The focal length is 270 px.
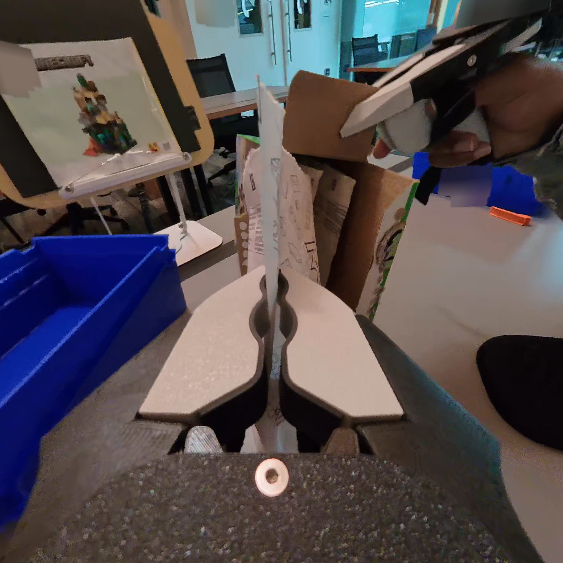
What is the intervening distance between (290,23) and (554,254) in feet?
19.84

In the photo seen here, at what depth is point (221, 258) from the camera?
0.54 meters

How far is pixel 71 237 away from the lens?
1.263 ft

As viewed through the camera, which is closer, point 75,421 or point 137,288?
point 75,421

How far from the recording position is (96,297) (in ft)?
1.42

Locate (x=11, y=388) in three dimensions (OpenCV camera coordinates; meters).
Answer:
(-0.314, 0.125, 0.308)

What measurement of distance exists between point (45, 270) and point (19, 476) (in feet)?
1.06

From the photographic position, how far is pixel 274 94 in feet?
6.62

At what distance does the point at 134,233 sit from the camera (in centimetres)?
217.8

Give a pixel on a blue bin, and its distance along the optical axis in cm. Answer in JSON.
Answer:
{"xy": [39, 316], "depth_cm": 39.0}

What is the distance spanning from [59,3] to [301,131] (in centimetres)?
46.2

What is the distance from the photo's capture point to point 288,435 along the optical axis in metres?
0.19

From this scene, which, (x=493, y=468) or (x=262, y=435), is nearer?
(x=493, y=468)

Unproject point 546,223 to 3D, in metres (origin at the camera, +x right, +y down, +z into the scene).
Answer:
(0.512, -0.111, 0.542)

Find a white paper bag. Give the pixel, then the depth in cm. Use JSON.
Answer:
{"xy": [270, 189], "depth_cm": 10.2}

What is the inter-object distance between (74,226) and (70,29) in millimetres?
2017

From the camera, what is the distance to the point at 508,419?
270 mm

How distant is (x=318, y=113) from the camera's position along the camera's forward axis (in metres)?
0.22

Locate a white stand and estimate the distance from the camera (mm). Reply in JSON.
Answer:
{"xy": [190, 240], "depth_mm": 597}

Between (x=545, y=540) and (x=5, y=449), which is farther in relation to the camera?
(x=545, y=540)
